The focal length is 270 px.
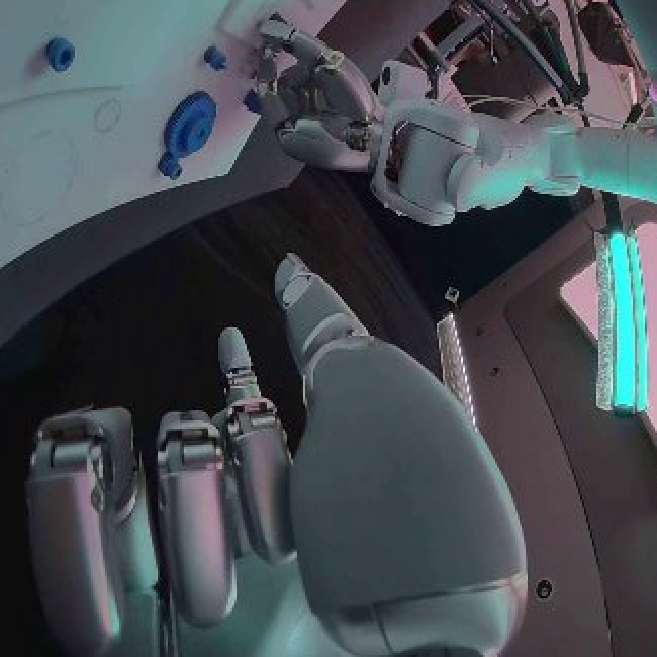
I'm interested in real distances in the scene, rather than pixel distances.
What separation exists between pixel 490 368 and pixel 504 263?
116.9 cm

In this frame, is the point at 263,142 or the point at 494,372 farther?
the point at 494,372

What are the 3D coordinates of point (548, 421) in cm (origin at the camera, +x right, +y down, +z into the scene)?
(137.8, 39.7, 134.5)

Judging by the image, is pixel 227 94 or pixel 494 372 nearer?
pixel 227 94

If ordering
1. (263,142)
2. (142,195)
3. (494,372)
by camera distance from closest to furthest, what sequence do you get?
(142,195) → (263,142) → (494,372)

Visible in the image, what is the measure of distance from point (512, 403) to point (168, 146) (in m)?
2.053

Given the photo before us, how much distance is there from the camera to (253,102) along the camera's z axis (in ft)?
0.945

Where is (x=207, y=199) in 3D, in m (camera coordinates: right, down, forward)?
(-0.200, -0.182, 0.423)

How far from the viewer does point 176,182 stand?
0.297 metres

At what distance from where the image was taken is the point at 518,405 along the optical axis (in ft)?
5.161

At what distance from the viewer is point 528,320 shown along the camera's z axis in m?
1.959

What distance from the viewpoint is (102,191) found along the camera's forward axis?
0.187 meters

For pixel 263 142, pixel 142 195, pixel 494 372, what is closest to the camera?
pixel 142 195

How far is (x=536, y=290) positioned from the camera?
2110 mm

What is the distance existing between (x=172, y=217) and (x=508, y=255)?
3073 mm

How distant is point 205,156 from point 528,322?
2444mm

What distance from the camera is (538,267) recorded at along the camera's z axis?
7.423ft

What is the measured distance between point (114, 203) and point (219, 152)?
0.163 meters

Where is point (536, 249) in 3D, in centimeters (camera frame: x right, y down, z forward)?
(220.1, -74.8, 244.0)

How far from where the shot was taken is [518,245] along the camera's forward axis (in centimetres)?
249.0

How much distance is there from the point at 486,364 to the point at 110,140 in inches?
92.68

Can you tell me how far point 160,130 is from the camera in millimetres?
208
